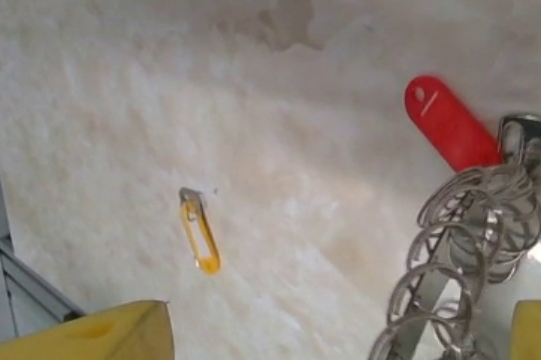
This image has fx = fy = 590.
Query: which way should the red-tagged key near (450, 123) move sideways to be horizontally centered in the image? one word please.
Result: Left
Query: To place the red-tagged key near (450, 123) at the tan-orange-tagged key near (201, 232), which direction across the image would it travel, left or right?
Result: Left
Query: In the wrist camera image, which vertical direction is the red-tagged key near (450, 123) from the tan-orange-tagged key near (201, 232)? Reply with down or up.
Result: Up
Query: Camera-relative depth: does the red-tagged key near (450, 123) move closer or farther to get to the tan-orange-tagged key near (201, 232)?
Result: Farther
